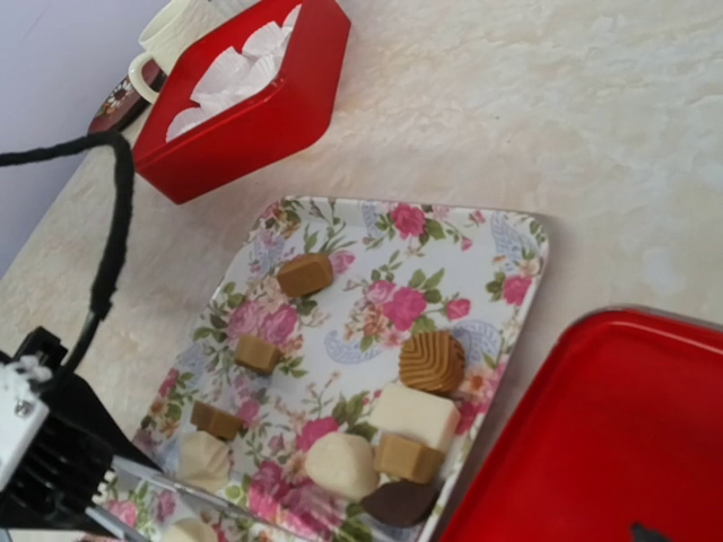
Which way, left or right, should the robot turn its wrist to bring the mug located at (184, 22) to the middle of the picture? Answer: left
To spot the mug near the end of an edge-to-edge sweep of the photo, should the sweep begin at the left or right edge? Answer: right
